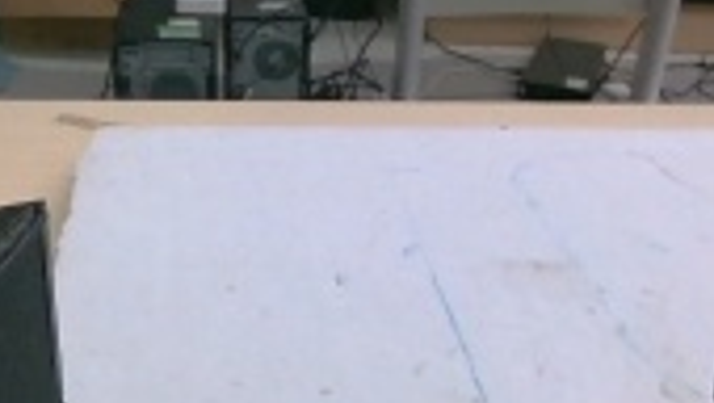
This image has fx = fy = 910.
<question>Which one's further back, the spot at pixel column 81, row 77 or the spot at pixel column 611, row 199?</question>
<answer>spot at pixel column 81, row 77</answer>
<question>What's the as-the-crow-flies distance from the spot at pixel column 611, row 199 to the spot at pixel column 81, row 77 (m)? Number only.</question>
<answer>2.21</answer>
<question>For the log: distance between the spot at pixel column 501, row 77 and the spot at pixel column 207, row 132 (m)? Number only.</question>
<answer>2.26</answer>
